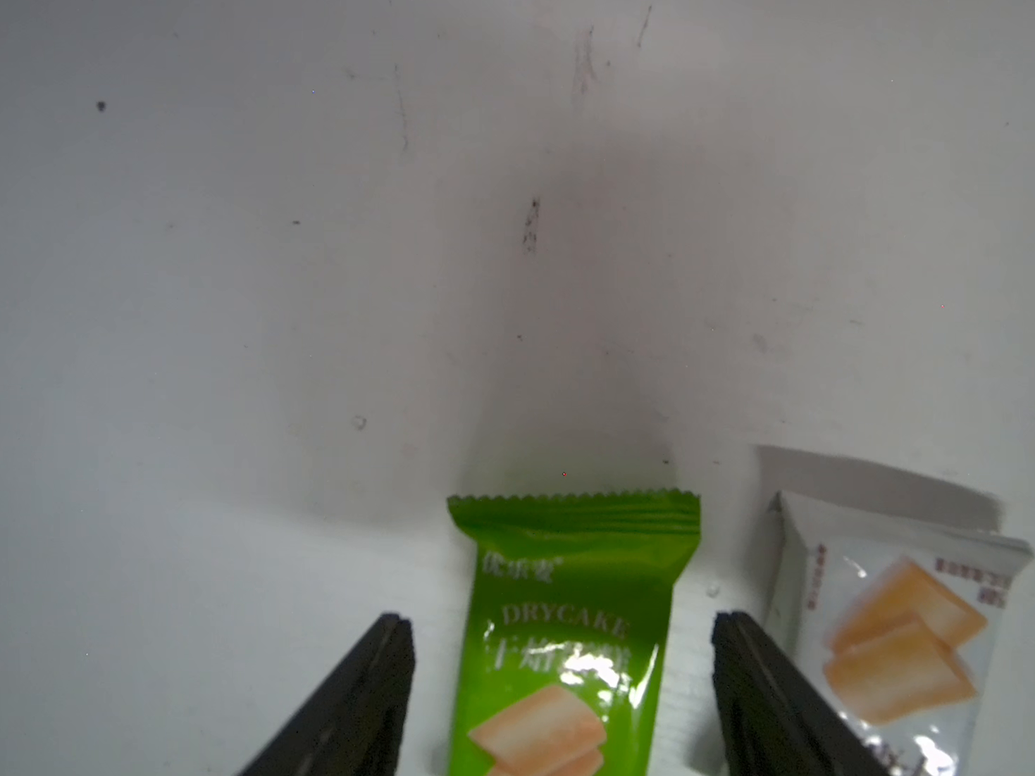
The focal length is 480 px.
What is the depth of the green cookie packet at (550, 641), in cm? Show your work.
Actual size ≈ 4.4 cm
Edge pixels: (464, 641), (665, 643)
Size in pixels = √((665 − 464)² + (643 − 641)²) = 201 px
Depth = focal length × actual size ÷ size in pixels = 480 × 4.4 ÷ 201 = 10.5 cm
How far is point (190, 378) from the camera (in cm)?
11.8
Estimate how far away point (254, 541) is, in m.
0.120
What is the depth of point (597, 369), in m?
0.112
